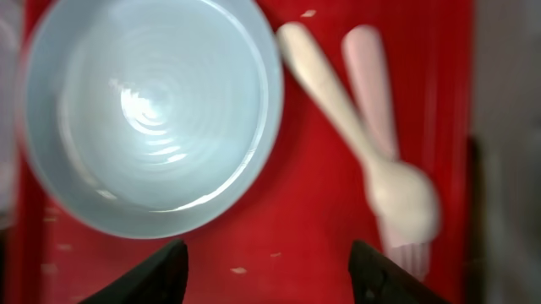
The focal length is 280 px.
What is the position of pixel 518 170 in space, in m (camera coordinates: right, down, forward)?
(0.125, 0.009, 0.135)

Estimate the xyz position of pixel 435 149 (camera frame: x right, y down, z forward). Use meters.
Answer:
(0.101, -0.001, 0.164)

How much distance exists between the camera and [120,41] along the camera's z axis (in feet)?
0.656

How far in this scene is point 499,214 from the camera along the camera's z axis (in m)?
0.145

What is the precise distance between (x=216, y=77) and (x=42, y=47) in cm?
12.6

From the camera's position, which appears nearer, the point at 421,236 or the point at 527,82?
the point at 527,82

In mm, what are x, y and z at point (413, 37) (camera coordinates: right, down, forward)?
(92, -72, 171)

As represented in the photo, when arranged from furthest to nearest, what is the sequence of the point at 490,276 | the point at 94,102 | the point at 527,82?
the point at 94,102
the point at 490,276
the point at 527,82

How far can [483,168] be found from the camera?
0.480 feet

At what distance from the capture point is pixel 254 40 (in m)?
0.177

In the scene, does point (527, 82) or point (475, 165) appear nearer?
point (527, 82)

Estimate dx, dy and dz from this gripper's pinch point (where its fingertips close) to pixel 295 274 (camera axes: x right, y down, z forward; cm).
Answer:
(1.8, 4.6, 8.5)

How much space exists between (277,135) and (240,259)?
0.288 ft

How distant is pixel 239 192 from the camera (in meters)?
0.171

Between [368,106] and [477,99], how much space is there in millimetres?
57

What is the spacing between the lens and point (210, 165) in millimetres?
188

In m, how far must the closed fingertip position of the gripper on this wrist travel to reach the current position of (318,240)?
0.093

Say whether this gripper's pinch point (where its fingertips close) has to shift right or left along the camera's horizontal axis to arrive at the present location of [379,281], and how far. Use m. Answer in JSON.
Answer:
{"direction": "right", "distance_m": 0.029}

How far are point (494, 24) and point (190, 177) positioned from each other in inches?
7.72

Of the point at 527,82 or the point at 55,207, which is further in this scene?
the point at 55,207

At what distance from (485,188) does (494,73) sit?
0.201 ft

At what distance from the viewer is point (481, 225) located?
15.1 cm

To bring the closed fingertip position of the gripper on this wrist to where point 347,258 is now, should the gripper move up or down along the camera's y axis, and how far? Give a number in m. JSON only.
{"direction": "down", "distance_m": 0.034}

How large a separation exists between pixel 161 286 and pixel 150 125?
146mm

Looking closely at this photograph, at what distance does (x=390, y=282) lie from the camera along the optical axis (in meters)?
0.065

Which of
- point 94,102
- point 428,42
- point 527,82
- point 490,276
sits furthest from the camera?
point 94,102

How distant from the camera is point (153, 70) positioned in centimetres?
19.6
